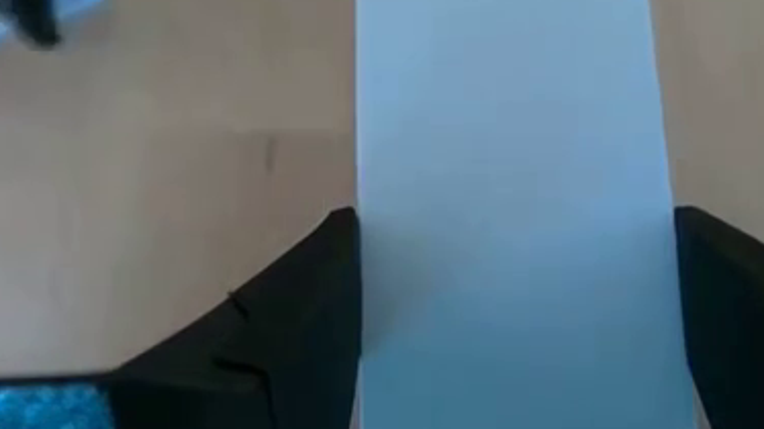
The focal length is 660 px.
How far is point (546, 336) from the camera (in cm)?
9.5
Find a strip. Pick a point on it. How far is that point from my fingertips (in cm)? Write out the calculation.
Where the fingertips would meet: pixel (521, 252), depth ≈ 10.9 cm
Strip: pixel (505, 37), depth ≈ 10.4 cm
Ahead = object depth - fingertip depth = 10.4 - 10.9 = -0.5 cm
Right of the fingertips ≈ -0.3 cm
Down from the fingertips ≈ -3.5 cm
Straight-line distance = √(ahead² + right² + down²) = √((-0.5)² + (-0.3)² + (-3.5)²) = 3.5 cm
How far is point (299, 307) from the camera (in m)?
0.073
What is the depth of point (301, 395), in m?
0.071
